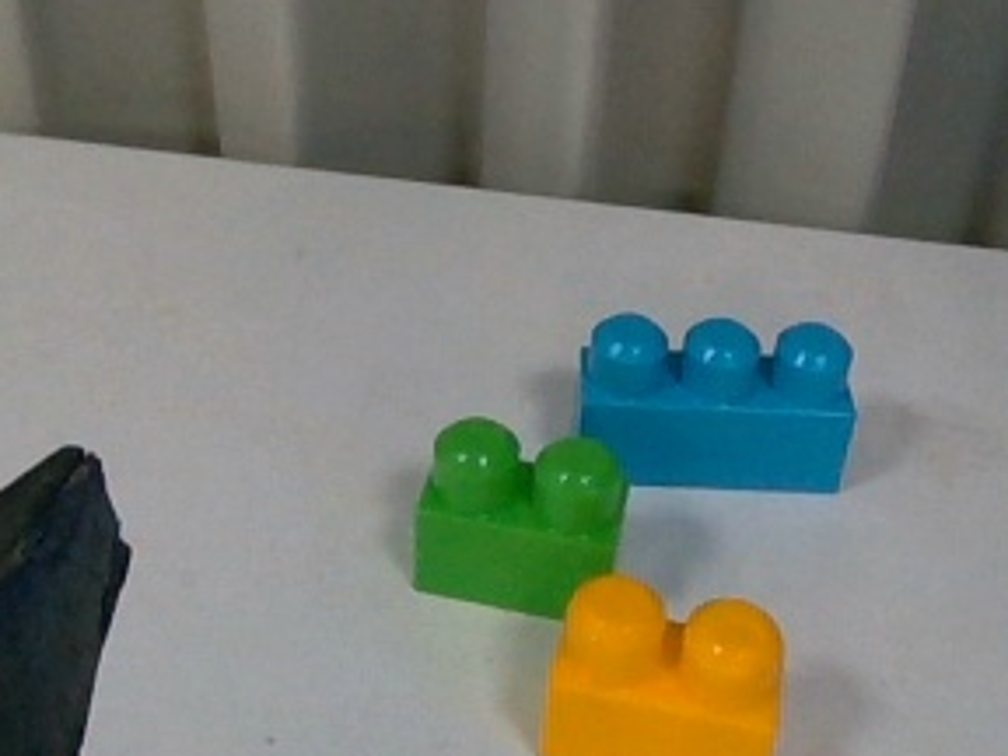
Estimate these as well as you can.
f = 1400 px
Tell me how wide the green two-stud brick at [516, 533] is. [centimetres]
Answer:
6.3
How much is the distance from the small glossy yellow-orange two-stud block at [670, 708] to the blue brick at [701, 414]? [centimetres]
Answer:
12.8
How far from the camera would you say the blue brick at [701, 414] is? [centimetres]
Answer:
48.9
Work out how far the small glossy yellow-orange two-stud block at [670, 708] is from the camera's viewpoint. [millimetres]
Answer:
383
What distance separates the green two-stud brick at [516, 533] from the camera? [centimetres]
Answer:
43.5
